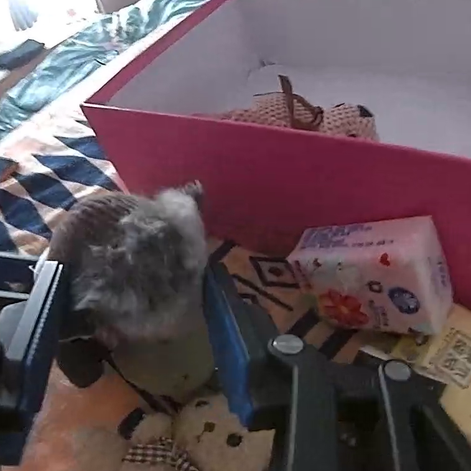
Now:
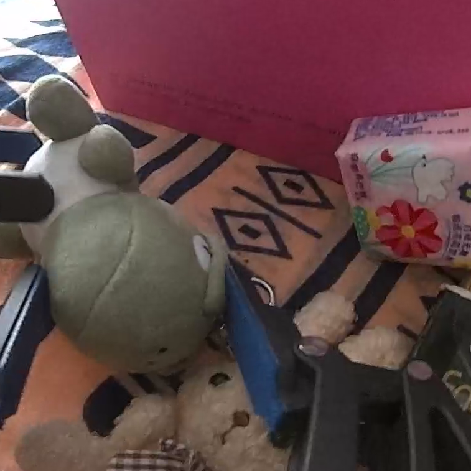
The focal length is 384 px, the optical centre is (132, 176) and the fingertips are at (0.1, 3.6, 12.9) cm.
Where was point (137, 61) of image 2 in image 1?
[157, 183]
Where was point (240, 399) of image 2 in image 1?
[211, 415]
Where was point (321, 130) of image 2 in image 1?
[286, 234]
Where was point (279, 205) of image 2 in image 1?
[263, 287]
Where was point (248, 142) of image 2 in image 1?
[244, 240]
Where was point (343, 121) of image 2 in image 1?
[302, 229]
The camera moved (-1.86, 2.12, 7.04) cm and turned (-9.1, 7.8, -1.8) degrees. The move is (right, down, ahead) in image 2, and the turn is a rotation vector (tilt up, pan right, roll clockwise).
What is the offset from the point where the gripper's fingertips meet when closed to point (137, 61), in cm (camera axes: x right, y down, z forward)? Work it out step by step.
In image 1: (157, 183)
Lens distortion: small
Corrected for the turn = (157, 183) rotated by (9.1, -7.8, 1.8) degrees = (105, 122)
Disparity in y = 122 - 61 = 61 px
Pixels from centre = 122 - 176 = -54 px
Depth = (focal length × move down - pixels from centre × move ahead) / disparity = (384 × 2.12 - (-54) × 7.04) / 61 = (814.08 - (-380.16)) / 61 = 1194.24 / 61 = 19.6 cm
Right of the camera ≈ 0.2 cm
Down from the camera ≈ -6.1 cm
From the fingertips = (right, down, depth) - fingertips = (0.2, -6.1, 19.6) - (0.1, 3.6, 12.9) = (0.1, -9.7, 6.7) cm
Would closing now pinch that exact spot? no
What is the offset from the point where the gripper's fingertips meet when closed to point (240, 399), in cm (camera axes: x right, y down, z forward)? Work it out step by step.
In image 1: (211, 415)
Lens distortion: large, but it has little effect on this depth
Corrected for the turn = (211, 415) rotated by (9.1, -7.8, 1.8) degrees = (148, 336)
Disparity in x = 148 - 240 = -92 px
Pixels from centre = 148 - 132 = 16 px
Depth = (focal length × move right - pixels from centre × move ahead) / disparity = (384 × (-1.86) - 16 × 7.04) / (-92) = (-714.24 - 112.64) / (-92) = -826.88 / (-92) = 9.0 cm
Right of the camera ≈ 3.0 cm
Down from the camera ≈ 6.1 cm
From the fingertips = (right, down, depth) - fingertips = (3.0, 6.1, 9.0) - (0.1, 3.6, 12.9) = (2.9, 2.5, -3.9) cm
Would closing now pinch that exact spot? maybe
